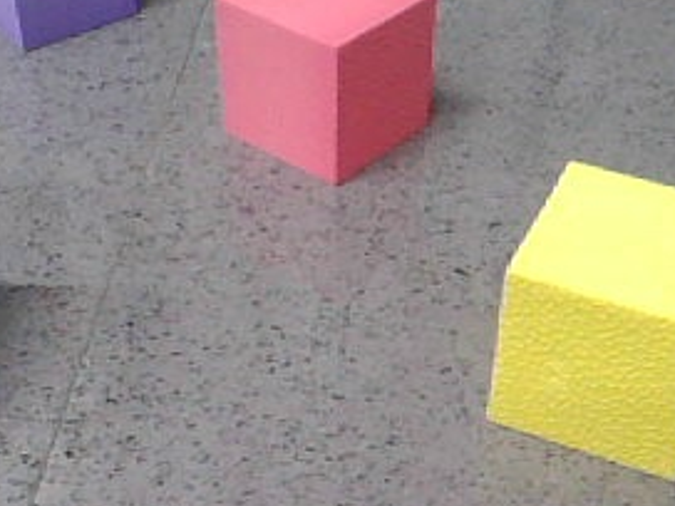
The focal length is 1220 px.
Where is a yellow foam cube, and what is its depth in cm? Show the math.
Pixel: (629, 266)
Edges: (575, 447), (654, 181)
Apparent size = √((654 − 575)² + (447 − 181)²) = 277 px
Real size ≈ 8.3 cm
Depth = focal length × real size / apparent size = 1220 × 8.3 / 277 = 36.6 cm
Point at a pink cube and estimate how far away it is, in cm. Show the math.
Pixel: (326, 35)
Edges: (222, 65), (433, 65)
Apparent size = 433 − 222 = 211 px
Real size ≈ 8.3 cm
Depth = focal length × real size / apparent size = 1220 × 8.3 / 211 = 48.0 cm
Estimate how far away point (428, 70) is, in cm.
48.7
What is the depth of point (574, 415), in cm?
36.1
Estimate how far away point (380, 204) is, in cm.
46.4
